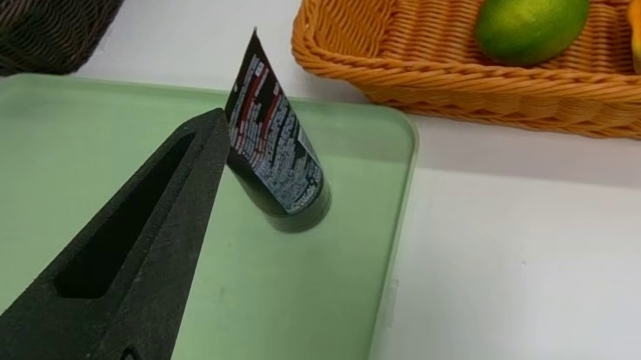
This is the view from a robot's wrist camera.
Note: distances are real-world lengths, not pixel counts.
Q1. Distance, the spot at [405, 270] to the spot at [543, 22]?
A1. About 19.1 centimeters apart.

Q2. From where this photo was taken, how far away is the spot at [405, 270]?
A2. 36.2 centimeters, roughly.

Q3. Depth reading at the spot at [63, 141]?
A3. It's about 48.2 centimeters away.

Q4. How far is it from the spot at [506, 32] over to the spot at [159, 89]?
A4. My estimate is 27.9 centimeters.

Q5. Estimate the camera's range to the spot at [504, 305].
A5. That's 33.5 centimeters.

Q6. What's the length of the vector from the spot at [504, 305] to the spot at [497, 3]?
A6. Close to 20.4 centimeters.

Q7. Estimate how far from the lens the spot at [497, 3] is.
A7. Estimated at 37.6 centimeters.

